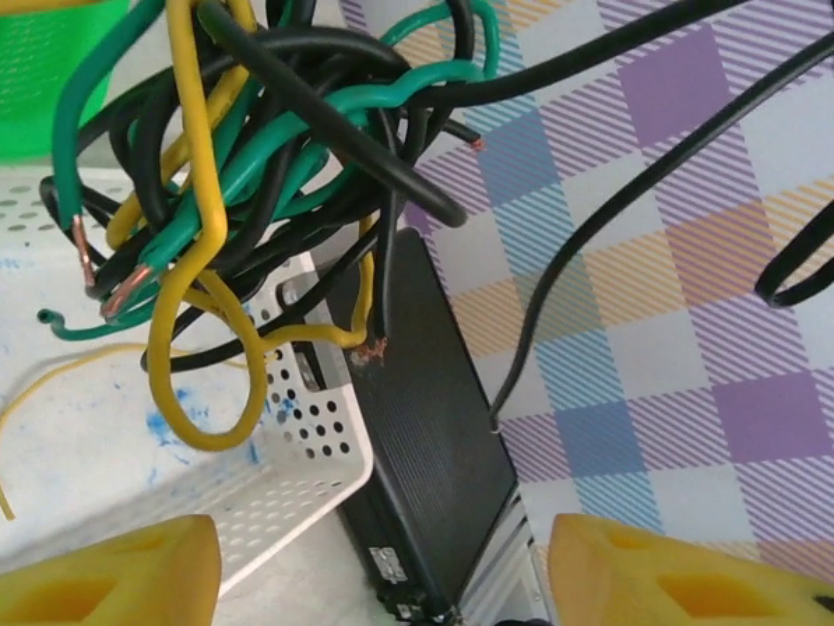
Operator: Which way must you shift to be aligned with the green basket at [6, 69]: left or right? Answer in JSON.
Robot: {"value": "left"}
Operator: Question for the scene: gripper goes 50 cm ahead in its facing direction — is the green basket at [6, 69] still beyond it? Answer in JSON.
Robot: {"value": false}
